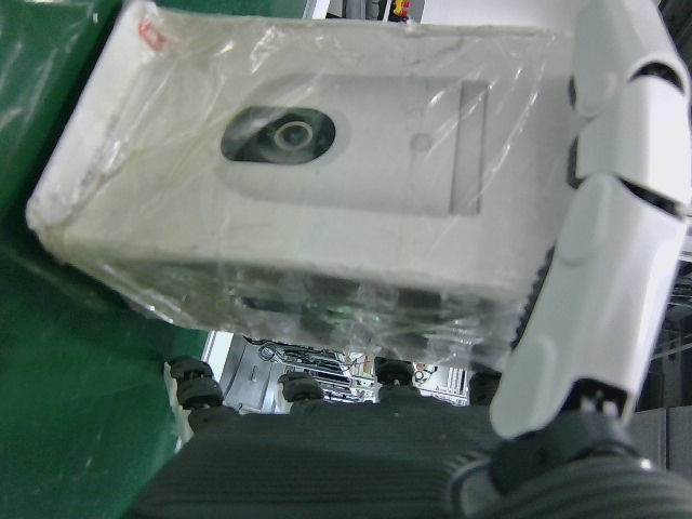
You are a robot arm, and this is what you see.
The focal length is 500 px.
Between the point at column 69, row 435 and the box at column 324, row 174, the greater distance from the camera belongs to the point at column 69, row 435.
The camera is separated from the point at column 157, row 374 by 22.6 centimeters.
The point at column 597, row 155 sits 9.6 centimeters from the camera.
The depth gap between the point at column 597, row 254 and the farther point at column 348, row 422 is 2.0 centimeters.
